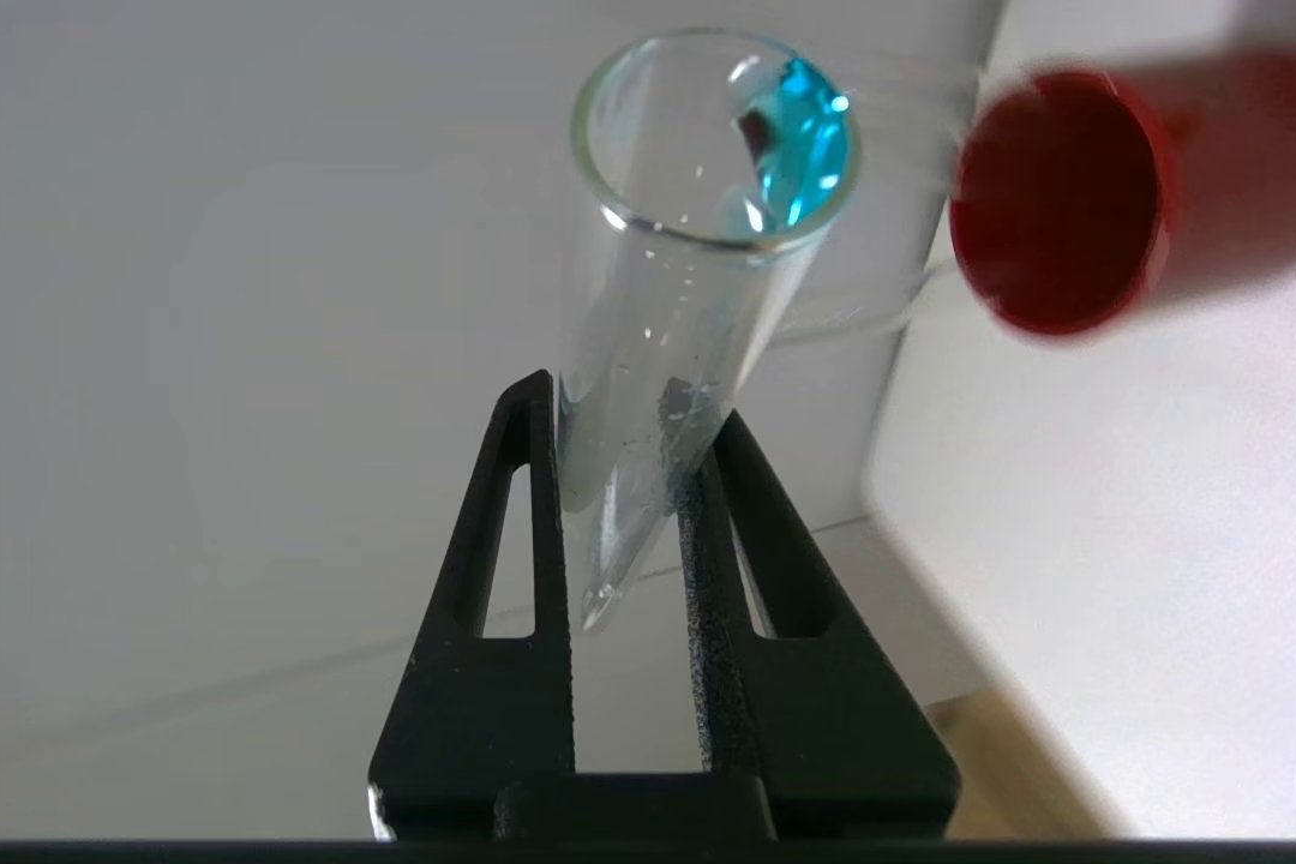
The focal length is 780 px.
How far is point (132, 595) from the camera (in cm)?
44.3
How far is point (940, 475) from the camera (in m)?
0.457
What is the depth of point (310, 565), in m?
0.462
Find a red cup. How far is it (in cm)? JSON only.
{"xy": [1137, 184], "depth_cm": 26.1}
